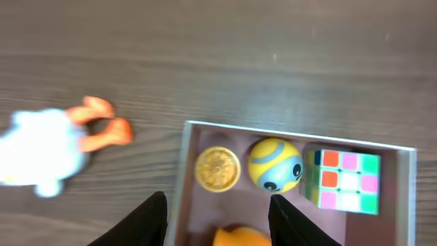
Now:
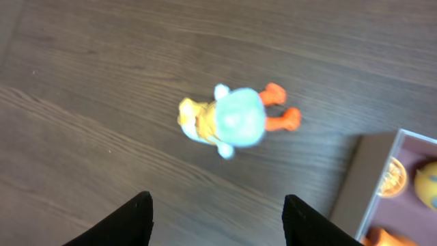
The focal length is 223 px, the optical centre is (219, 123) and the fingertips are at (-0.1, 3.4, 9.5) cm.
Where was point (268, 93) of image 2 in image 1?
[80, 110]
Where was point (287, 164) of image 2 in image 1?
[131, 181]
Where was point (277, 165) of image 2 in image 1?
[121, 186]
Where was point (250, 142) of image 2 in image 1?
[70, 171]
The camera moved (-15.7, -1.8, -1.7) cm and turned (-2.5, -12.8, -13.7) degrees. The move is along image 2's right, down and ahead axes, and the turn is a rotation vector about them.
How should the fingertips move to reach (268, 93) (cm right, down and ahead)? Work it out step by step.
Match in image 1: (80, 110)
Lens distortion: small
Without the rotation = (80, 110) rotated by (2.5, 12.8, 13.7) degrees = (148, 78)
Disparity in x = 148 − 268 = -120 px
Pixels from centre = 148 − 219 = -71 px
Depth = (focal length × move right − pixels from centre × move ahead) ÷ disparity = (223 × (-15.7) − (-71) × (-1.7)) ÷ (-120) = (-3501.1 − 120.7) ÷ (-120) = -3621.8 ÷ (-120) = 30.2 cm
Right of the camera ≈ 6.7 cm
Down from the camera ≈ -4.2 cm
From the fingertips = (right, down, depth) − fingertips = (6.7, -4.2, 30.2) − (-0.1, 3.4, 9.5) = (6.8, -7.6, 20.7) cm
Would closing now pinch that exact spot? no
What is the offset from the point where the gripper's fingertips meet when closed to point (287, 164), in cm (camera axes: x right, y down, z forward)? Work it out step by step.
Match in image 1: (131, 181)
Lens distortion: small
Without the rotation = (131, 181) rotated by (2.5, 12.8, 13.7) degrees = (176, 152)
Disparity in x = 176 − 287 = -111 px
Pixels from centre = 176 − 219 = -43 px
Depth = (focal length × move right − pixels from centre × move ahead) ÷ disparity = (223 × (-15.7) − (-43) × (-1.7)) ÷ (-111) = (-3501.1 − 73.1) ÷ (-111) = -3574.2 ÷ (-111) = 32.2 cm
Right of the camera = (x − centre x) × depth ÷ focal length = (287 − 219) × 32.2 ÷ 223 = 9.8 cm
Down from the camera = (y − centre y) × depth ÷ focal length = (164 − 123) × 32.2 ÷ 223 = 5.9 cm
From the fingertips = (right, down, depth) − fingertips = (9.8, 5.9, 32.2) − (-0.1, 3.4, 9.5) = (9.9, 2.5, 22.7) cm
Would closing now pinch that exact spot? no
